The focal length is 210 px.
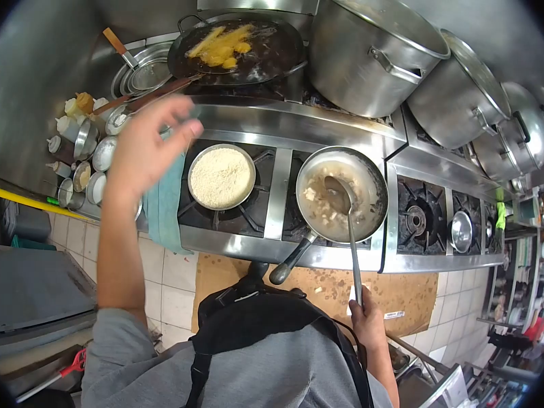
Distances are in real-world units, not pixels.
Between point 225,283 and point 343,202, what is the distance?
3.080ft

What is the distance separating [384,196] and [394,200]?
5.78 inches

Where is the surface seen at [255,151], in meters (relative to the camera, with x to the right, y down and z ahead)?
(-0.054, -0.175, 0.677)

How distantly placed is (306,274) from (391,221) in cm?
78.7

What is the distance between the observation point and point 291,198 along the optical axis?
0.65 meters

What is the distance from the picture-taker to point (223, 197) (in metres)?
0.60

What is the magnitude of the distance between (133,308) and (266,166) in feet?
1.81

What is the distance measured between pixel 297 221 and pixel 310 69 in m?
0.45

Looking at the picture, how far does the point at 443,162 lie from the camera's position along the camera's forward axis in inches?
26.82

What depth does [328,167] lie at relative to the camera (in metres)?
0.63

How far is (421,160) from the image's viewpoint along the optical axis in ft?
2.30

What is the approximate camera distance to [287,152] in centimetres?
68.1

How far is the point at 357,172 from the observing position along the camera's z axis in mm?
627

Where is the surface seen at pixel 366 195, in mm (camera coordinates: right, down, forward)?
(302, -26, 623)

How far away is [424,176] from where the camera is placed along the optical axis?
2.305 feet

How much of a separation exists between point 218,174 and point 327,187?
0.33m

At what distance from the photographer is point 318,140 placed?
668mm

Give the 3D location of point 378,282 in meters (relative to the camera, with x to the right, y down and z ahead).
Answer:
(0.768, 0.569, 1.297)
